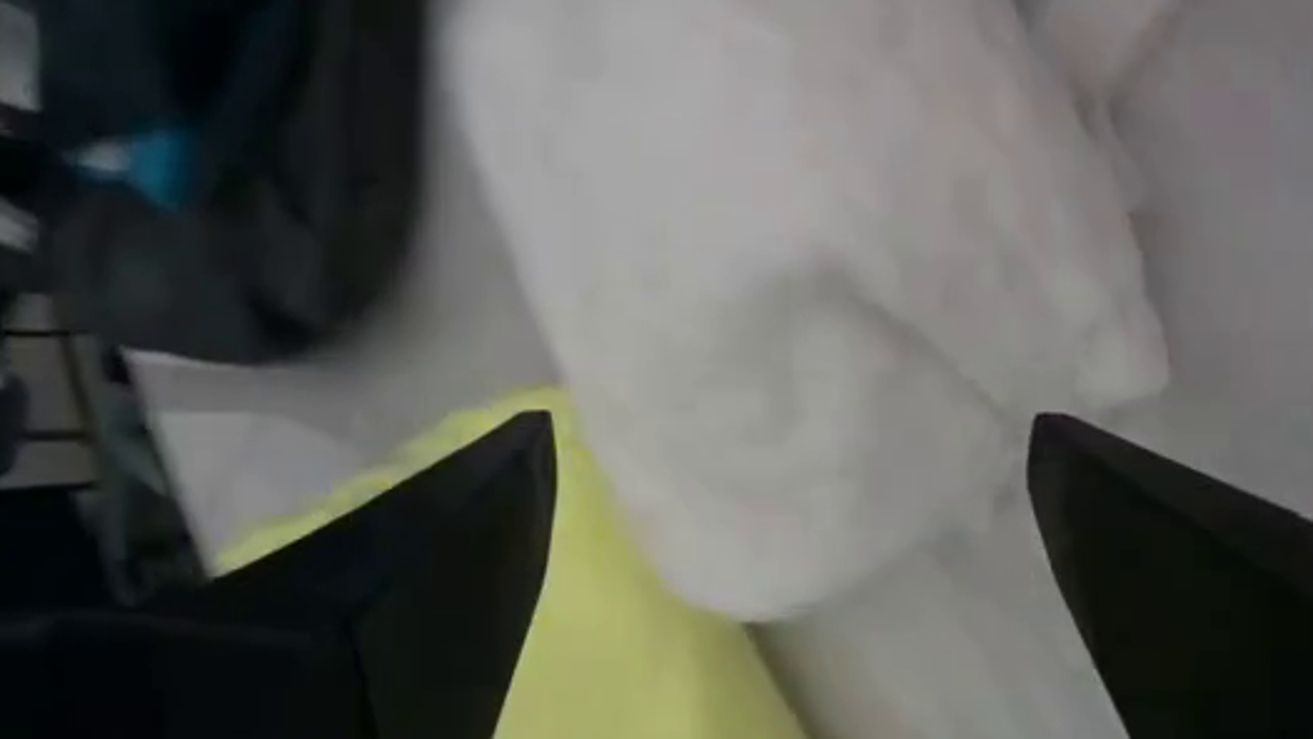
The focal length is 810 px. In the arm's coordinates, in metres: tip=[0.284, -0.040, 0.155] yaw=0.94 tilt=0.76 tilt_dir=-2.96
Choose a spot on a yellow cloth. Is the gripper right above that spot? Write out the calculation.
Yellow cloth: at (642, 675)
Spot straight below the gripper: (1061, 425)
Error right in the picture ≈ -0.117 m
Error up in the picture ≈ -0.078 m
Picture right, in the arm's axes = (cos(yaw), sin(yaw)) = (cos(0.94), sin(0.94)) = (0.590, 0.808)
Picture up, in the arm's axes = (-sin(yaw), cos(yaw)) = (-0.808, 0.590)
Move = error right × picture right + error up × picture up = -0.117 × (0.590, 0.808) + (-0.078) × (-0.808, 0.590) = (-0.006, -0.141) m
Target = tip + move = (0.284, -0.040) + (-0.006, -0.141) = (0.278, -0.181) m
Length of the move = √((-0.006)² + (-0.141)²) = 0.141 m
Lined up (within 0.02 m)? 0.141 ≥ 0.02, so no
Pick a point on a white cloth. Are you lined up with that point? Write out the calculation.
White cloth: at (802, 185)
Spot straight below the gripper: (1061, 425)
Error right in the picture ≈ -0.032 m
Error up in the picture ≈ 0.056 m
Picture right, in the arm's axes = (cos(yaw), sin(yaw)) = (cos(0.94), sin(0.94)) = (0.590, 0.808)
Picture up, in the arm's axes = (-sin(yaw), cos(yaw)) = (-0.808, 0.590)
Move = error right × picture right + error up × picture up = -0.032 × (0.590, 0.808) + 0.056 × (-0.808, 0.590) = (-0.064, 0.007) m
Target = tip + move = (0.284, -0.040) + (-0.064, 0.007) = (0.220, -0.033) m
Length of the move = √((-0.064)² + 0.007²) = 0.064 m
Lined up (within 0.02 m)? 0.064 ≥ 0.02, so no
